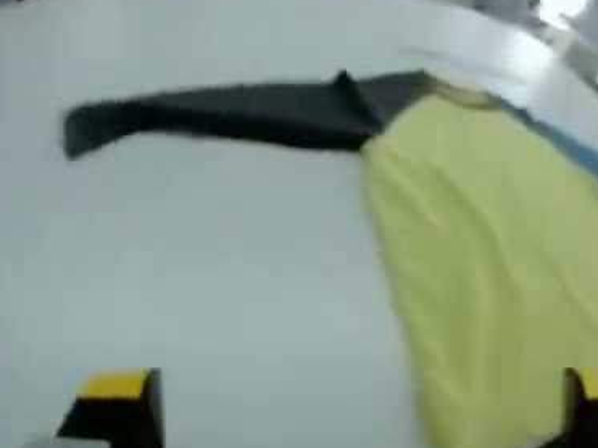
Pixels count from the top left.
depth of the spot at (x=419, y=395): 17.3 cm
3D dist the spot at (x=481, y=78) to the spot at (x=95, y=324): 62.3 cm
depth to the spot at (x=95, y=324): 17.9 cm
camera proximity the spot at (x=250, y=323) vs the spot at (x=205, y=82): the spot at (x=250, y=323)
farther one between the spot at (x=358, y=13) and the spot at (x=481, y=78): the spot at (x=358, y=13)
depth at the spot at (x=569, y=170): 35.0 cm
